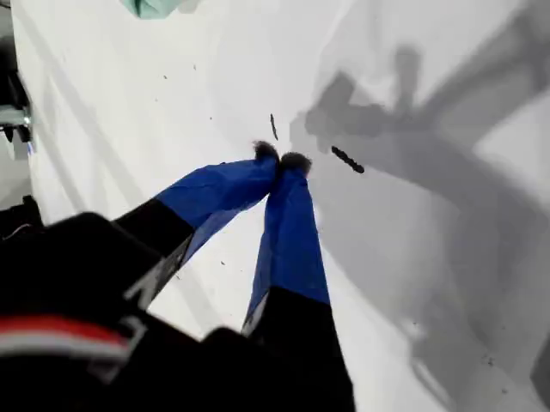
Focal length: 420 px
### How big is the depth gap between the spot at (351, 294) and the spot at (530, 244)? No need to be exact.
6 cm.

### Which is farther from the spot the photo was taken from, the spot at (229, 64) or the spot at (458, 72)?
The spot at (229, 64).

### Give me the range from the camera to the spot at (406, 149). No need to be exact.
14 cm.

### Calculate the distance from the spot at (396, 62) to the spot at (406, 149). No need to be exact.
3 cm.

### Please report the distance between the lens and the spot at (396, 62). No need to be exact.
13 cm.

### Depth to the spot at (423, 82), please. No need to be exact.
13 cm.

